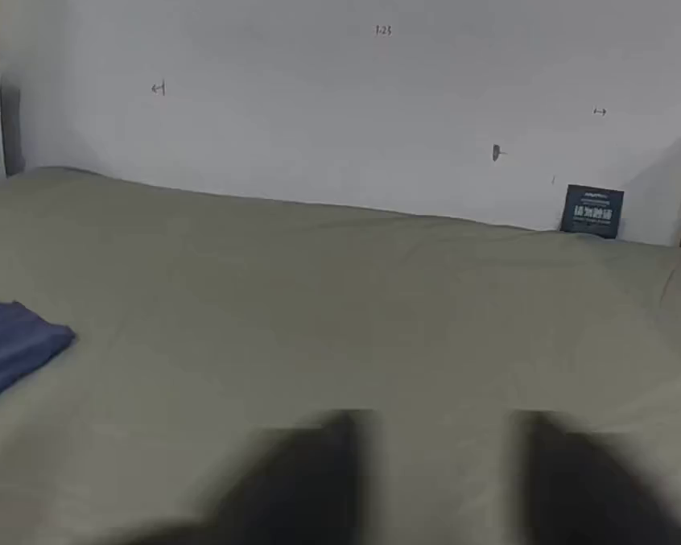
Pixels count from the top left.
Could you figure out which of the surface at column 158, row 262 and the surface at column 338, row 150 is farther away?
The surface at column 338, row 150 sits farther back.
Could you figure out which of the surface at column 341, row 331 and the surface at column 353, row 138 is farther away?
The surface at column 353, row 138 sits farther back.
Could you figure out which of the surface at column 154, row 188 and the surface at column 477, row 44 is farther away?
The surface at column 154, row 188 sits farther back.
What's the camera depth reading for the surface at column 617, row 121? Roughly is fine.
1.02m or so.
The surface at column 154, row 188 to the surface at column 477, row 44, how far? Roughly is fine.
Close to 0.96m.
